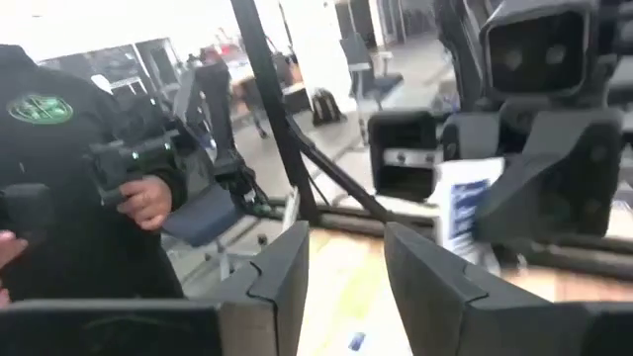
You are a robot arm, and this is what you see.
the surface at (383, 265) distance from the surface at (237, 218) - 123.0 centimeters
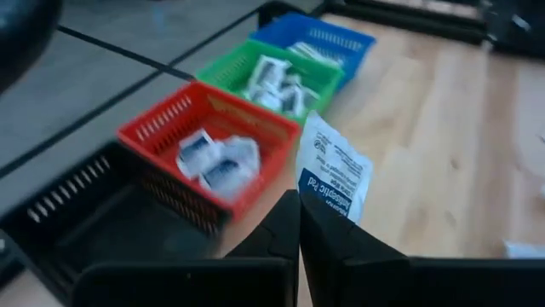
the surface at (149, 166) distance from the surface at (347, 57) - 33.1 centimeters
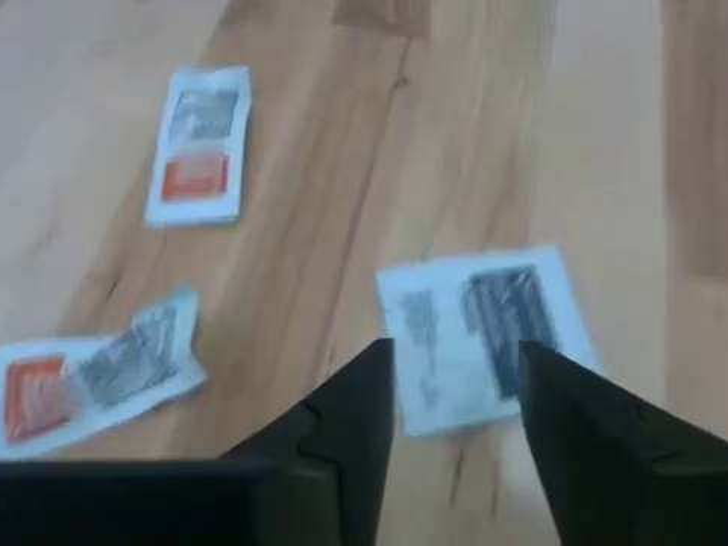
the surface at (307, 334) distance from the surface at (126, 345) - 5.0 centimeters
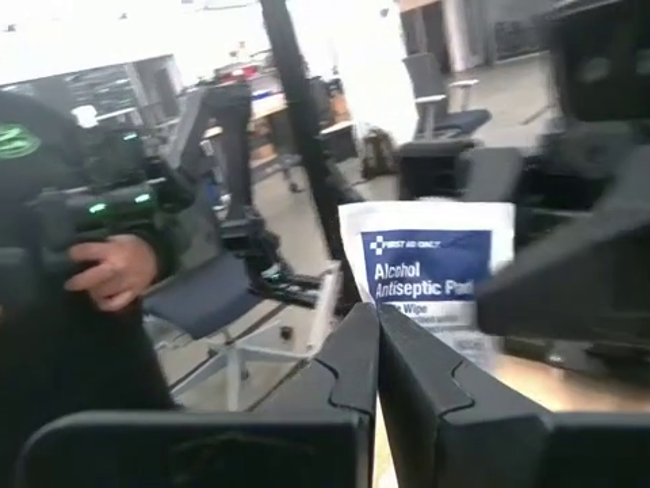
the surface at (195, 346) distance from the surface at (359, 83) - 257.2 centimeters
